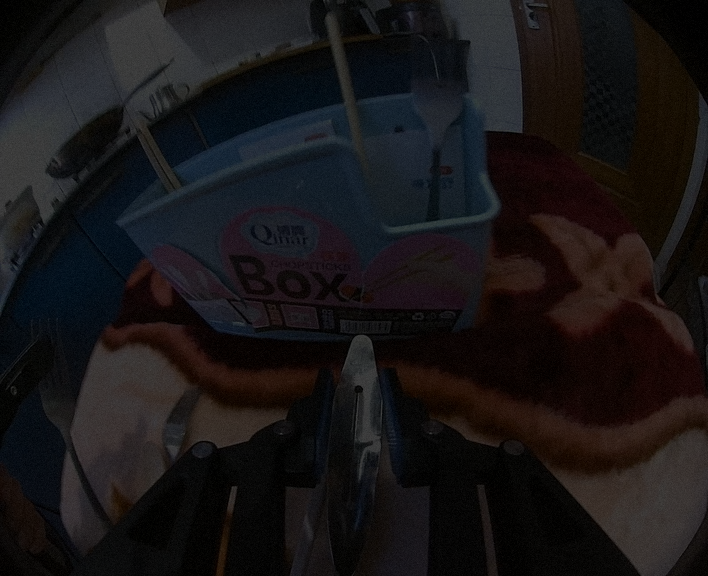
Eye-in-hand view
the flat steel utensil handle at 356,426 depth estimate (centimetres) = 10.5
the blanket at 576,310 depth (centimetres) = 11.9
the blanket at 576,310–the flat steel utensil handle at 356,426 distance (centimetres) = 13.7
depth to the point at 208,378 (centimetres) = 15.5
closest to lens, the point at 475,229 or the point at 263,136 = point at 475,229
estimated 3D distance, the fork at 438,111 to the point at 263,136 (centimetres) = 9.1
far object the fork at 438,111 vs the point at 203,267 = point at 203,267
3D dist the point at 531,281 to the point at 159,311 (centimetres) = 32.5
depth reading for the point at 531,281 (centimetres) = 15.3
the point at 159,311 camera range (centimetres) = 22.5
